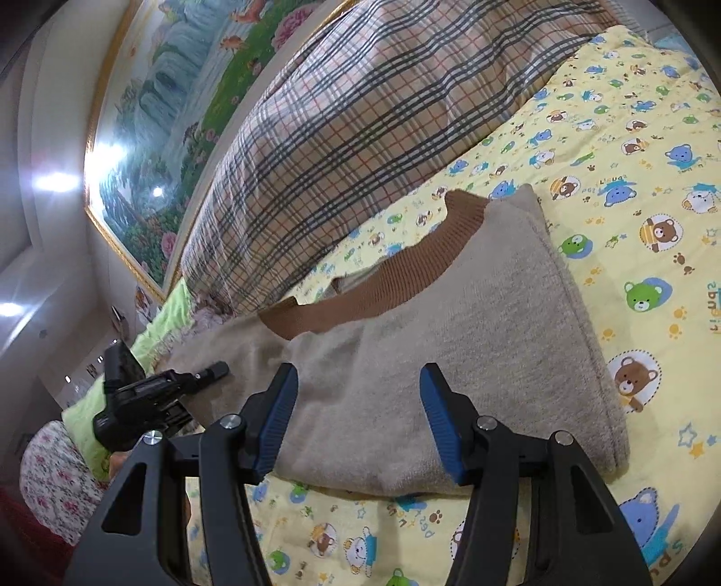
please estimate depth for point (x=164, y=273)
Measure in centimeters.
about 127.2 cm

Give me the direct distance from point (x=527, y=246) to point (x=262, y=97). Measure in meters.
about 0.740 m

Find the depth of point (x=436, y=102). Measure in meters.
about 0.370 m

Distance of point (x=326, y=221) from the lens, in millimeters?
about 567 mm

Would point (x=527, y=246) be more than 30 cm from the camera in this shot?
nope

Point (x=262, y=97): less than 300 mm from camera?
nope

